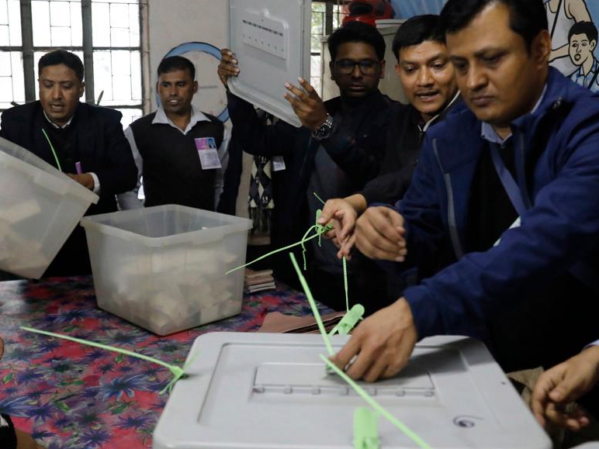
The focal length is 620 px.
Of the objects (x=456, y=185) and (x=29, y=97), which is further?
(x=29, y=97)

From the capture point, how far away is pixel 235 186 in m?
3.56

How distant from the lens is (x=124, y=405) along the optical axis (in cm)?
132

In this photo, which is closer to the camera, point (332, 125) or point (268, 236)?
point (332, 125)

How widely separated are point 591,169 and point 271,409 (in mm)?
692

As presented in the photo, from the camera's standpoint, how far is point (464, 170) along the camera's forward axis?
4.34 feet

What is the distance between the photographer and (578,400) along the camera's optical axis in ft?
4.12

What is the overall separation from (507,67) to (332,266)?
1.41 m

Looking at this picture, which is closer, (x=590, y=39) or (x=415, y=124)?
(x=415, y=124)

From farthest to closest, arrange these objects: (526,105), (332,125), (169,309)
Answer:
(332,125) → (169,309) → (526,105)

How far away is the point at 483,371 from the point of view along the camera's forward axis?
82cm

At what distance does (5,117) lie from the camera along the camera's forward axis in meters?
2.77

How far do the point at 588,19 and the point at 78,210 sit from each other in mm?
3917

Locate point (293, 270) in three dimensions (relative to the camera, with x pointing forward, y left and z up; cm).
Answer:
(236, 3, -17)

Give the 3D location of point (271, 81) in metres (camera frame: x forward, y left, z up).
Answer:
(2.27, 0.11, 0.52)

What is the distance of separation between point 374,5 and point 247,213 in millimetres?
2249

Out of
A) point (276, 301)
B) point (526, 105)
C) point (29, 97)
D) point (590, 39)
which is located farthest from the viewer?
point (29, 97)

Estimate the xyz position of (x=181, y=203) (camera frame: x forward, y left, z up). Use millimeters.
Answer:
(3423, 659, 117)

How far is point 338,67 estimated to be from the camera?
265 centimetres

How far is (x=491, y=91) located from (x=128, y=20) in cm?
494

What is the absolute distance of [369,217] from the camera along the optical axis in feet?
4.34

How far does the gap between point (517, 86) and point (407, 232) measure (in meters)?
0.36

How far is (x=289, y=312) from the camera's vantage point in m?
1.88
